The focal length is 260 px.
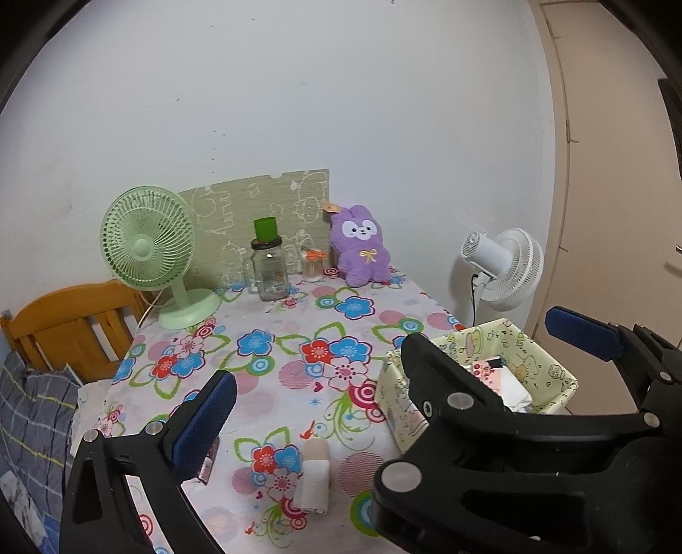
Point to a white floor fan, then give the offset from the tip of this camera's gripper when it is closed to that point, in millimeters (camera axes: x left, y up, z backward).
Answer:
(510,266), offset (-516, 131, -566)

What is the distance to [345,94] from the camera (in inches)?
21.14

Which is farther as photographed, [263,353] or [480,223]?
[480,223]

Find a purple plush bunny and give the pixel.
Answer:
(361, 245)

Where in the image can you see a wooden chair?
(73, 324)

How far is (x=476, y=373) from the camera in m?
0.294

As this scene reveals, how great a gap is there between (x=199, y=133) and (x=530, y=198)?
4.029ft

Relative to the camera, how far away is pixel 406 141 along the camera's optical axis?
644mm

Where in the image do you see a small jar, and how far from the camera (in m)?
(312,264), 0.647 m

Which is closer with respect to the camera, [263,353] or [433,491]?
[433,491]

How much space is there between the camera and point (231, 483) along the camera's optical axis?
0.733 feet

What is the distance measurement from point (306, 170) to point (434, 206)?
416 millimetres

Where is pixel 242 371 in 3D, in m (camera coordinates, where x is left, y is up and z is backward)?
(0.165, -0.119, -0.392)

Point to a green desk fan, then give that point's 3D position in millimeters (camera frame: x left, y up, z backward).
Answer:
(149, 252), at (352, 83, -376)

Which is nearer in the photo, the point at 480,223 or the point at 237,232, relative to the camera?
the point at 237,232

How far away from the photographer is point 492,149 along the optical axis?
72.1cm

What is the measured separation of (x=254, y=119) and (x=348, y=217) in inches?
14.13

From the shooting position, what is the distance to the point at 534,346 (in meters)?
0.261

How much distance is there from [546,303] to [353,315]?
1.099 m

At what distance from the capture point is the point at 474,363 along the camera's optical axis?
1.017 feet

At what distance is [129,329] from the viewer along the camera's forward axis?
61.6 cm

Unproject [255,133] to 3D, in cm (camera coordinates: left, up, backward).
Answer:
(21.8, 40.5, -52.9)
